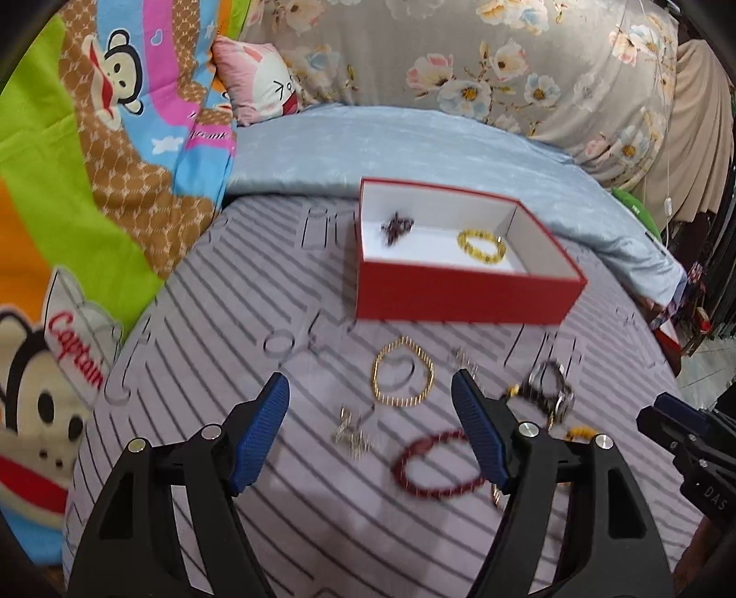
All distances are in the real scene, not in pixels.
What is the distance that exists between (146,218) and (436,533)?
473 millimetres

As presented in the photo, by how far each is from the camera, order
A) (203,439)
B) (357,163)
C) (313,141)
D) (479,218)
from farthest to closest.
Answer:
(313,141), (357,163), (479,218), (203,439)

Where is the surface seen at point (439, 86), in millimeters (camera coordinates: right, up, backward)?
(284, 840, -863)

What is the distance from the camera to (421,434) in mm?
179

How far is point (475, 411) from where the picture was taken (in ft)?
0.284

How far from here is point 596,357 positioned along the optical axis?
0.762ft

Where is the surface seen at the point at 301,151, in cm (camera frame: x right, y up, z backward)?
(-13.1, 28.8, -48.8)

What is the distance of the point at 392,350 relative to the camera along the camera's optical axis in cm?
22.9

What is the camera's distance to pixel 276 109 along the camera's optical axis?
752mm

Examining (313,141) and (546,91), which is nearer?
(313,141)

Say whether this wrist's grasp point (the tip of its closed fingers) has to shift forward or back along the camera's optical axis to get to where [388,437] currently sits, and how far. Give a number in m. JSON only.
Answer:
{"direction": "forward", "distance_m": 0.046}

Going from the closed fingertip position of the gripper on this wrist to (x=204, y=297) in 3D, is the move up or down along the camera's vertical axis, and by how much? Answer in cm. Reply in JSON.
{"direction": "up", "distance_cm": 3.6}

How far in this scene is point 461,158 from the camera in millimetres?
577

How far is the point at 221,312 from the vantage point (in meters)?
0.237

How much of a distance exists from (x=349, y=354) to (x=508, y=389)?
13.6 cm

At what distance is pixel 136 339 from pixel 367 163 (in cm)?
43.9

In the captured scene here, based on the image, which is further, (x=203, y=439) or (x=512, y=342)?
(x=512, y=342)

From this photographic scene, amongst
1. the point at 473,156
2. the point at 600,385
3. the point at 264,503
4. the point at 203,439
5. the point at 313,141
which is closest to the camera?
the point at 203,439

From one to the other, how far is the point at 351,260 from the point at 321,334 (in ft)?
0.354

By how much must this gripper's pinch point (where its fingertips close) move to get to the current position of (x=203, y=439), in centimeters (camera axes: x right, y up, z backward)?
(-4.8, -0.6, 6.6)

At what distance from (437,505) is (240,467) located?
14.3 centimetres

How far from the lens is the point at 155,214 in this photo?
312mm

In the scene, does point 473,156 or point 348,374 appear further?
point 473,156

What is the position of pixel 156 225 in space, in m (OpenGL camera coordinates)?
(-0.308, 0.107, -0.317)

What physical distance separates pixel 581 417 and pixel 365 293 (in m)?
0.229

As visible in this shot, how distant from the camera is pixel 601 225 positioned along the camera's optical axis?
17.76 inches

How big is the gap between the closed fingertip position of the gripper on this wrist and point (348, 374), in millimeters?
83
